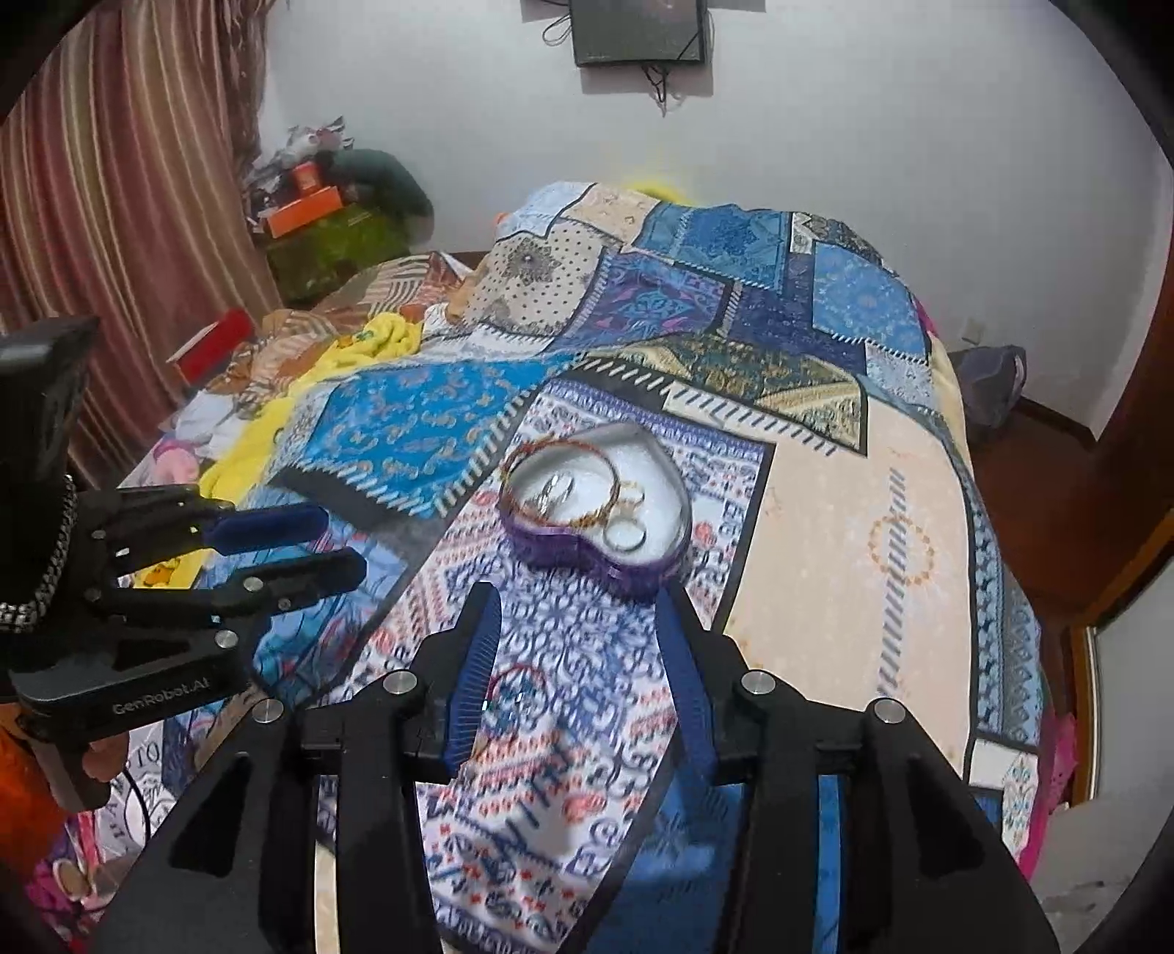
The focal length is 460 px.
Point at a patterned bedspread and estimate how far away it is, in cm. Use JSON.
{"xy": [807, 513], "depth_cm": 25.8}
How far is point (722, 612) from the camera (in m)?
0.214
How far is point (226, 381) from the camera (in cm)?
78.9
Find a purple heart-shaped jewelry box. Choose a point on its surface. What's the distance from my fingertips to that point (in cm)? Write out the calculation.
Where the fingertips would meet: pixel (575, 611), depth ≈ 12.9 cm
Purple heart-shaped jewelry box: pixel (598, 554), depth ≈ 21.4 cm
Ahead = object depth - fingertip depth = 21.4 - 12.9 = 8.5 cm
Right of the fingertips ≈ 1.2 cm
Down from the fingertips ≈ -0.4 cm
Straight-line distance = √(ahead² + right² + down²) = √(8.5² + 1.2² + (-0.4)²) = 8.6 cm
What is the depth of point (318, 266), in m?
1.359
